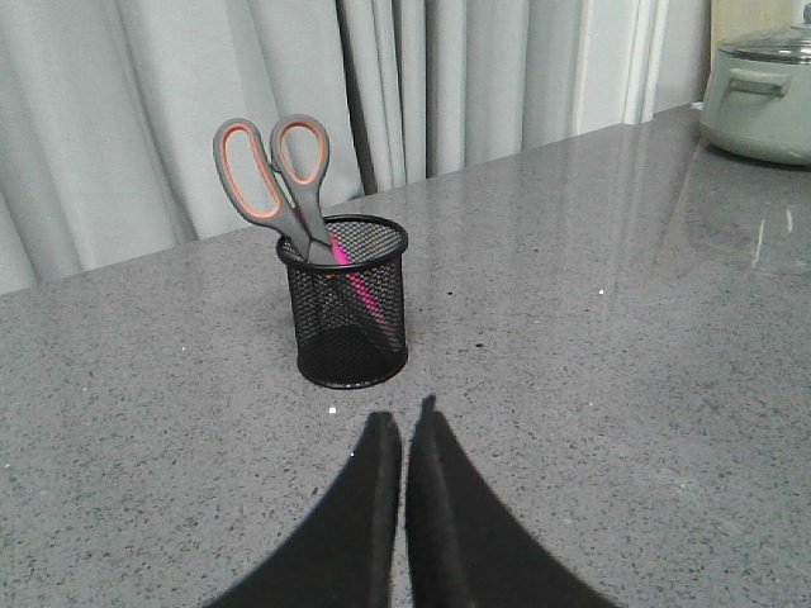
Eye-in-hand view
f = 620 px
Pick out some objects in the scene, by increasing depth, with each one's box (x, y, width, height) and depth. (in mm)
1. gray scissors: [214, 114, 126, 151]; 408 mm
2. black mesh pen holder: [276, 214, 132, 175]; 408 mm
3. pink pen: [331, 234, 55, 95]; 423 mm
4. green cooking pot: [701, 4, 110, 161]; 800 mm

